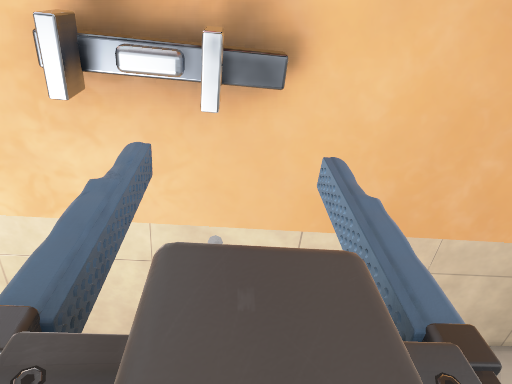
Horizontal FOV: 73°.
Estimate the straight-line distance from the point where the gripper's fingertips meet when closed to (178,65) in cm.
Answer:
13.1

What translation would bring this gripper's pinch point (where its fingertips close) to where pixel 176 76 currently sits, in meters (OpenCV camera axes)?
(-0.052, -0.075, 0.095)

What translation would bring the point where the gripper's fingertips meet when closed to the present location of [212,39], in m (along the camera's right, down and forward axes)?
(-0.020, -0.089, 0.064)

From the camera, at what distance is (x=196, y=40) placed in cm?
28.7

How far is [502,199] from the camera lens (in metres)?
0.384

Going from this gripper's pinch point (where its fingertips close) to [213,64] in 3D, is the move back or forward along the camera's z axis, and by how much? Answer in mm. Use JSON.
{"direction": "forward", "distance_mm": 72}

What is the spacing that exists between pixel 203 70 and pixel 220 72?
1.2 centimetres

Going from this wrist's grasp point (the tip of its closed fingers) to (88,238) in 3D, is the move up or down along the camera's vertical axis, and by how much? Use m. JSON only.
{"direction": "down", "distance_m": 0.026}

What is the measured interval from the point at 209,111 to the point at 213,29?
0.055 m

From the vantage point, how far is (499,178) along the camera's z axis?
37.0 cm

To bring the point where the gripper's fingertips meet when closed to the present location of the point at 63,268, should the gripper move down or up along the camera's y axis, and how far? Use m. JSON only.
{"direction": "down", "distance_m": 0.032}

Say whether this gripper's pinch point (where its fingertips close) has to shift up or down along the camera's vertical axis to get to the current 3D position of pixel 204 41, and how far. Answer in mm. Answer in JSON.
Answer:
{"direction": "up", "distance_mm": 88}

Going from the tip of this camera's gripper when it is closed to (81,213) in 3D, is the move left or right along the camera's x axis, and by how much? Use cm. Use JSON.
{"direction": "left", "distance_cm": 4.4}

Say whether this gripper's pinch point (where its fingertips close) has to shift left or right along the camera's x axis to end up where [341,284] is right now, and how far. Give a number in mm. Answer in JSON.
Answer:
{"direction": "right", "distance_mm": 20}

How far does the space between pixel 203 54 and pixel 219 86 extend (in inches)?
0.94

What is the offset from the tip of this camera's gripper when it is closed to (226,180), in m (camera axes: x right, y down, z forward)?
(-0.021, 0.001, 0.187)

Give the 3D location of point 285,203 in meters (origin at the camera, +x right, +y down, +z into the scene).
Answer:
(0.032, 0.012, 0.372)

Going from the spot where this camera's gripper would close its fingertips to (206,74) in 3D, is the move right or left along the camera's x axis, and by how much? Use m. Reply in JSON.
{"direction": "left", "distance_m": 0.026}

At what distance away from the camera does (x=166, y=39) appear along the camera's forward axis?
0.270m

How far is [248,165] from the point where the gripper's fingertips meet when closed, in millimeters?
180
